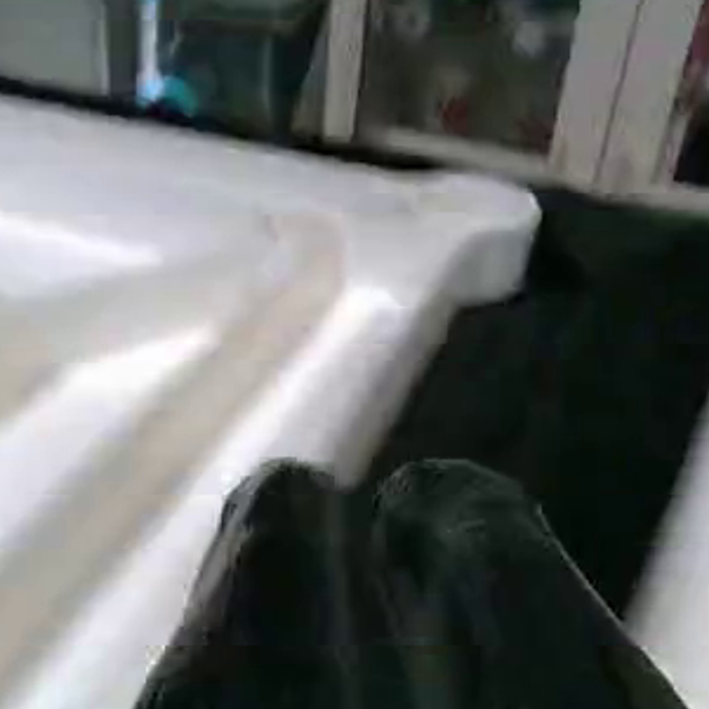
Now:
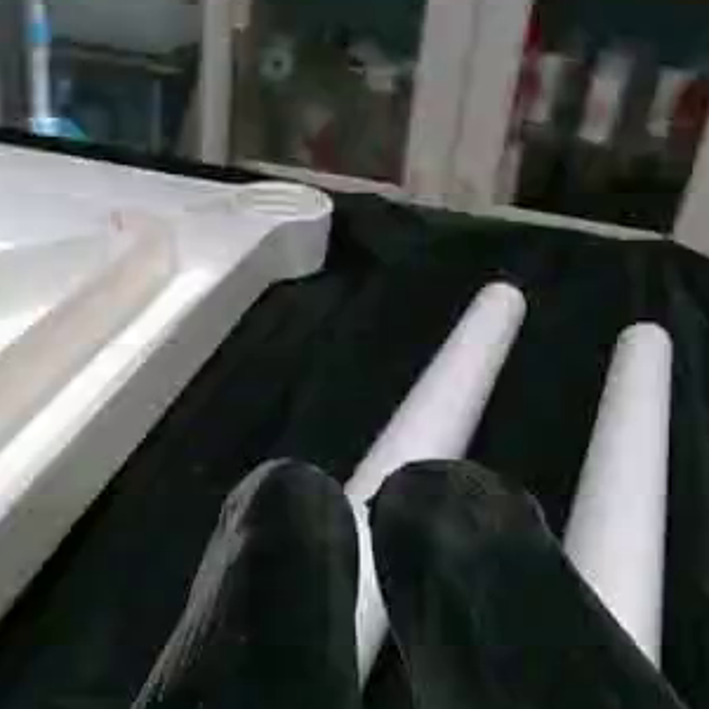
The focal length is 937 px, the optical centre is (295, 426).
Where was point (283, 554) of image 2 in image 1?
on the gripper
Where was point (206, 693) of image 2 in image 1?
on the gripper
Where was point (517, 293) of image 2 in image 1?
out of view
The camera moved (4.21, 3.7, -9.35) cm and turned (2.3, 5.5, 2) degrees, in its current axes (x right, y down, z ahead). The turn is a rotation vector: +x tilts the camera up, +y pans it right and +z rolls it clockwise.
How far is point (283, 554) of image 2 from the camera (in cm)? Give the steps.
Same point in image 1: it moves with the camera, so can't triangulate
Depth by eye ~ 8.8 cm
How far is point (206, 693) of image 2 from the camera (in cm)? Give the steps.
Same point in image 1: it moves with the camera, so can't triangulate
Depth by eye ~ 7.3 cm
